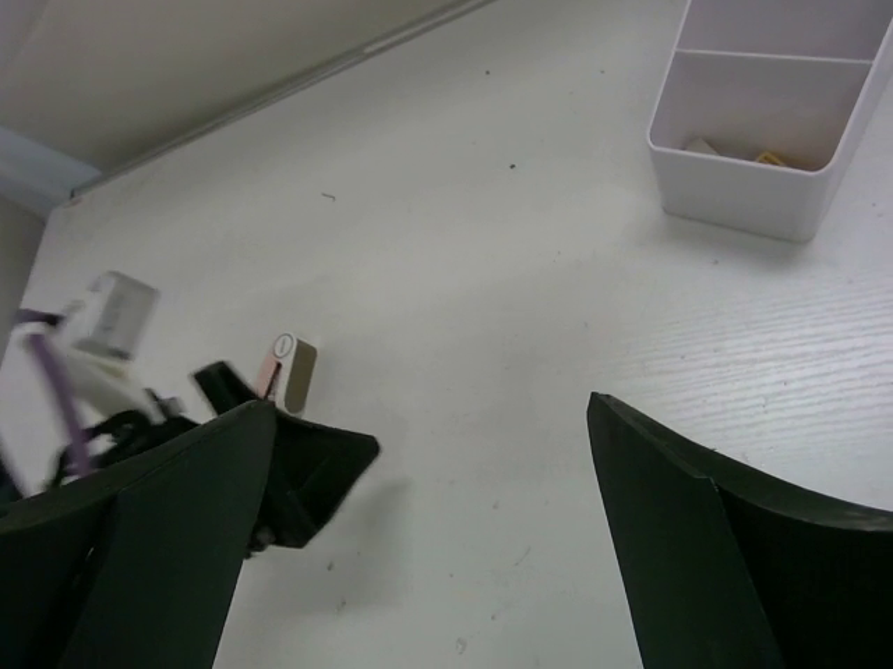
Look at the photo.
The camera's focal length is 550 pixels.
> Before grasping the container at (x=783, y=77), does the gripper need to go left?
1: Yes
2: No
2
